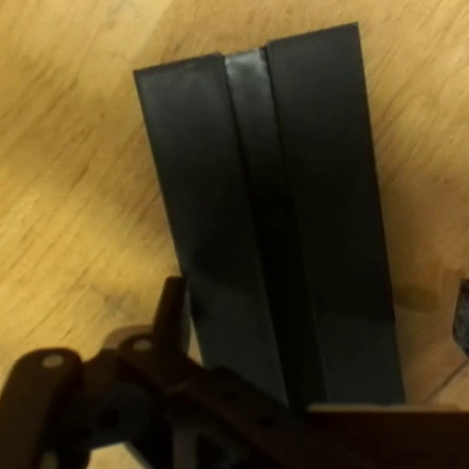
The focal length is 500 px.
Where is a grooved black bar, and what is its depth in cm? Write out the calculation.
Location: (314, 58)
Edges: (298, 225), (379, 212)
Span in pixels = √((379 - 298)² + (225 - 212)²) = 82 px
Actual span ≈ 2.5 cm
Depth = focal length × actual span / span in pixels = 500 × 2.5 / 82 = 15.2 cm
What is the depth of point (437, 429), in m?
0.090
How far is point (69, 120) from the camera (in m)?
0.159
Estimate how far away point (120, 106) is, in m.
0.158
